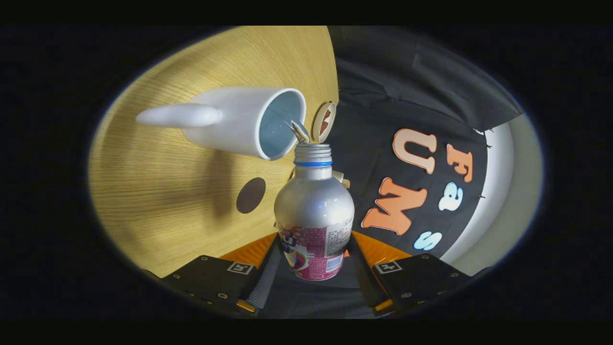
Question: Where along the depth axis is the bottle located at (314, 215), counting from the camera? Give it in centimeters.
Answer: 10.3 centimeters

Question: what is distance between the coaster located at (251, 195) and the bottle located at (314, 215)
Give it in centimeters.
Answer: 25.3 centimeters

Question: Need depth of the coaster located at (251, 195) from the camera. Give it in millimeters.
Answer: 318 millimeters

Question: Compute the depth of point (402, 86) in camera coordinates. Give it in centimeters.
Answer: 62.9 centimeters

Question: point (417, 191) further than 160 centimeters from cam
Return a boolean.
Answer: false

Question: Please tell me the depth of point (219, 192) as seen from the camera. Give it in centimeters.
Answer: 21.4 centimeters

